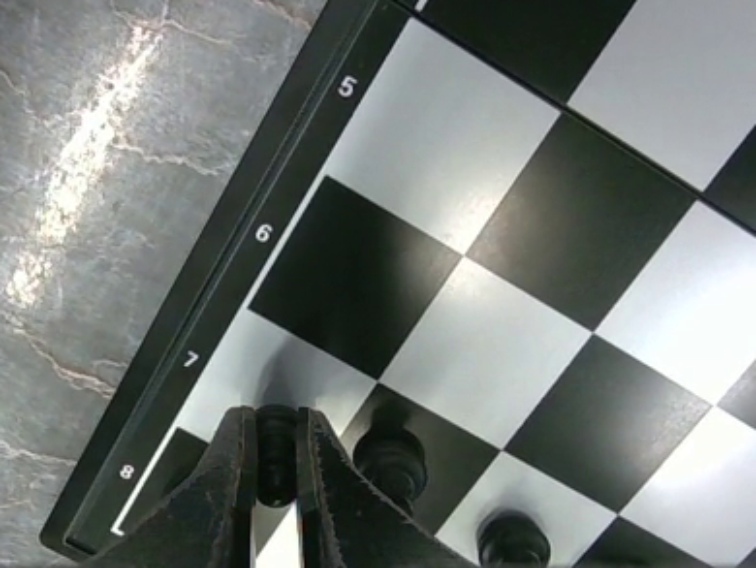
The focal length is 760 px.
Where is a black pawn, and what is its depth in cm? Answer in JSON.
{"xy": [508, 539], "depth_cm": 16.6}
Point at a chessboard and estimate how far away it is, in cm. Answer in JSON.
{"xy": [565, 214], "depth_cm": 14.4}
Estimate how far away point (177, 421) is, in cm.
16.5
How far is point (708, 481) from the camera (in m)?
0.163
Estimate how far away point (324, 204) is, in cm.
14.6
